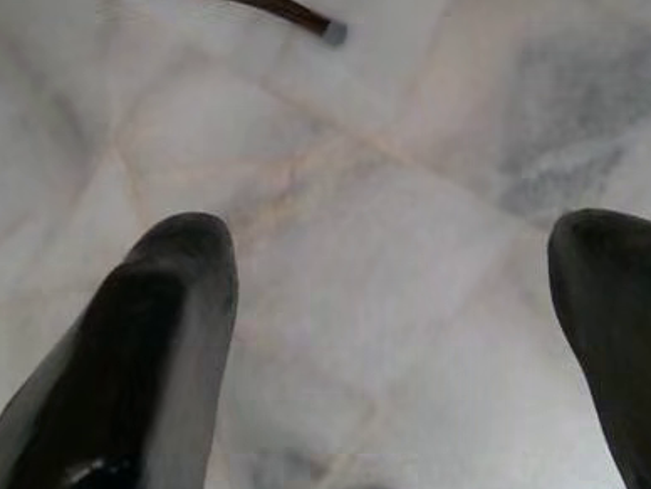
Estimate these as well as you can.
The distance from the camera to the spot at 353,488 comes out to 63.7 cm.
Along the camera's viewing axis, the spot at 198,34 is 75.2 cm out.
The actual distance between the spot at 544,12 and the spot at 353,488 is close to 53.0 cm.
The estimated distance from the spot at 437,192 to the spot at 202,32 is 32.1 cm.
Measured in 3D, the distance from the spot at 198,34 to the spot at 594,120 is 43.7 cm.
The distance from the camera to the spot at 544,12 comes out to 73.0 cm.
